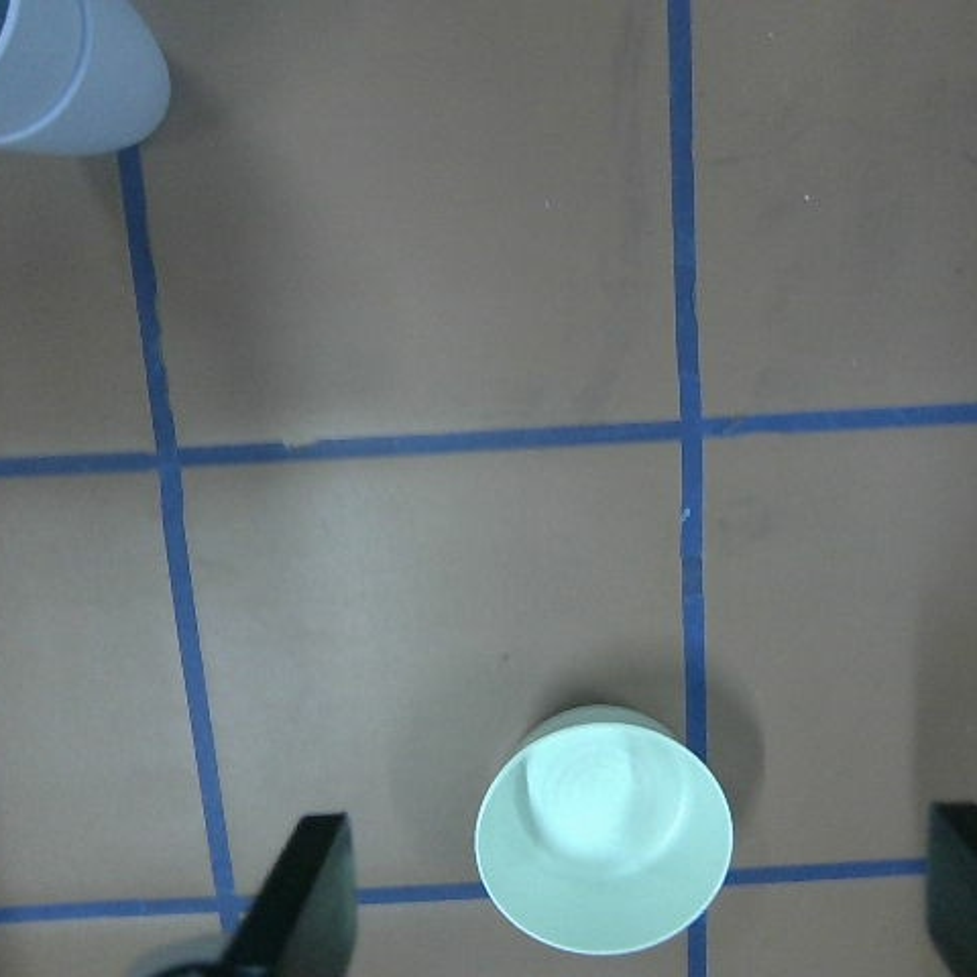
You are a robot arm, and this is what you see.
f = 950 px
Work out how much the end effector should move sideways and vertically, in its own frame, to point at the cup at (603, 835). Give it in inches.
right 0.3, down 6.1

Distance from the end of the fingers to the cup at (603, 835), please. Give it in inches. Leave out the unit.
13.7

